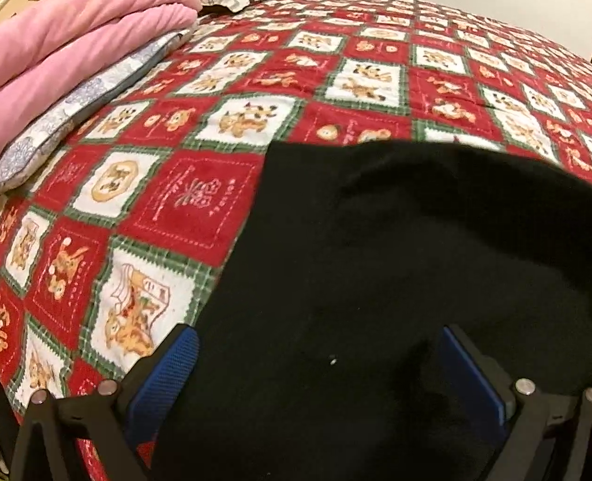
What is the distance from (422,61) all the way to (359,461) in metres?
0.451

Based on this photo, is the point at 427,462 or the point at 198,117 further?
the point at 198,117

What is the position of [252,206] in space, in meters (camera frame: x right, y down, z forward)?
(-0.027, -0.021, 0.174)

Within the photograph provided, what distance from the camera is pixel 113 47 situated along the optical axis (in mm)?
311

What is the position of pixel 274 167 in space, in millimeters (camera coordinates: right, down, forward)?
(-14, -47, 181)

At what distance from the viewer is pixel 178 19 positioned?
1.322 feet

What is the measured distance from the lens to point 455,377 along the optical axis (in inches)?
3.22

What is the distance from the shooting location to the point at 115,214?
0.646ft

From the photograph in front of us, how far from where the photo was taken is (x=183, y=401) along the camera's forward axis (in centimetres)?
11.0

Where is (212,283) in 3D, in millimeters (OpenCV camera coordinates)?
(-48, 24, 158)

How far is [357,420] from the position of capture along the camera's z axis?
0.335ft

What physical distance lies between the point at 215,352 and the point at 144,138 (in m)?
0.233

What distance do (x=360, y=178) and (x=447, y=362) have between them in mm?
109

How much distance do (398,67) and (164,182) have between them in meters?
0.320

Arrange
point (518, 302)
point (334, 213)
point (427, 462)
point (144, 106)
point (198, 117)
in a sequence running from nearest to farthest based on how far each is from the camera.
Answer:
1. point (427, 462)
2. point (518, 302)
3. point (334, 213)
4. point (198, 117)
5. point (144, 106)

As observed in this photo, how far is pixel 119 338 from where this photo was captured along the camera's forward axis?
14.5 cm

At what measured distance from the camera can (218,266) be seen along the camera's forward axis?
16.3cm

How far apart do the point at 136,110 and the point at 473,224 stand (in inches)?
14.86

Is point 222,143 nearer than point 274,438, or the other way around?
point 274,438

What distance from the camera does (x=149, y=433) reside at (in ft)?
0.214

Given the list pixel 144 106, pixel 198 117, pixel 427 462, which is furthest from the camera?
pixel 144 106

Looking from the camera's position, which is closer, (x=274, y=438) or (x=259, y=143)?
(x=274, y=438)

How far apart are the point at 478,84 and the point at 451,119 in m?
0.147
